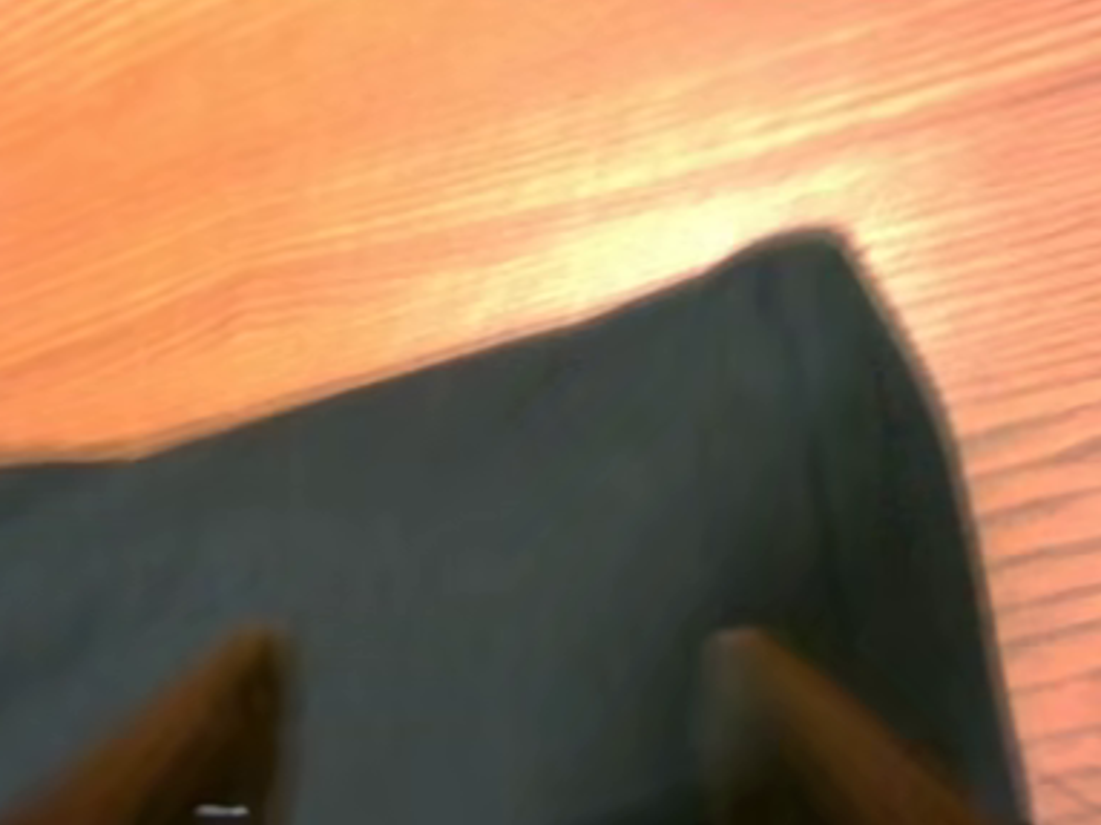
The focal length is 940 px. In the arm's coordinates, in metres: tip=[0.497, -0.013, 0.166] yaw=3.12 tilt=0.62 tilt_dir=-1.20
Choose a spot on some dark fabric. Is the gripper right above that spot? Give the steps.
Dark fabric: pixel (653, 478)
Spot straight below the gripper: (659, 541)
Gap right in the image ≈ 0.000 m
Gap up in the image ≈ 0.018 m
Image right, in the arm's axes = (cos(yaw), sin(yaw)) = (cos(3.12), sin(3.12)) = (-1.000, 0.022)
Image up, in the arm's axes = (-sin(yaw), cos(yaw)) = (-0.022, -1.000)
Move = gap right * image right + gap up * image up = 0.000 * (-1.000, 0.022) + 0.018 * (-0.022, -1.000) = (0.000, -0.018) m
Goal = tip + move = (0.497, -0.013) + (0.000, -0.018) = (0.497, -0.031) m
Length of the move = sqrt(0.000^2 + (-0.018)^2) = 0.018 m
Lined up (within 0.02 m)? 0.018 < 0.02, so yes
